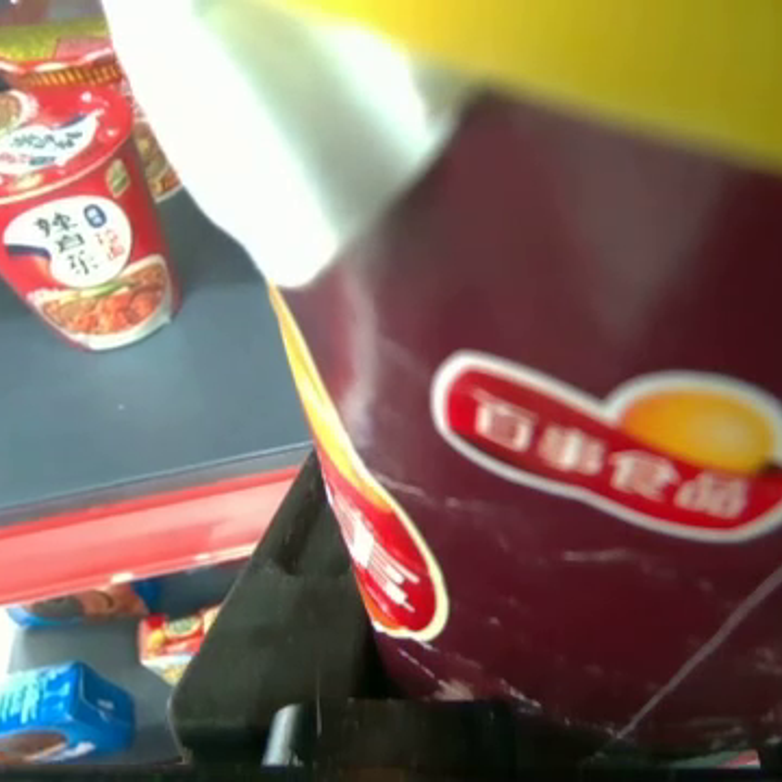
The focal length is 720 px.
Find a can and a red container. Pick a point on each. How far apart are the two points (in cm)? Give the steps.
Can: at (44, 44), depth ≈ 36.4 cm
Red container: at (20, 161), depth ≈ 29.8 cm
Gap in the image plane ≈ 8.8 cm
Depth gap = 36.4 - 29.8 = 6.6 cm
Total distance = √(gap in the image plane² + depth gap²) = √(8.8² + 6.6²) = 11.0 cm
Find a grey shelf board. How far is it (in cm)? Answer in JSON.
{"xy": [1, 431], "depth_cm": 33.8}
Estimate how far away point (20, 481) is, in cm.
32.1
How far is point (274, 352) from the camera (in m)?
0.368
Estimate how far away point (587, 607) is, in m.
0.053
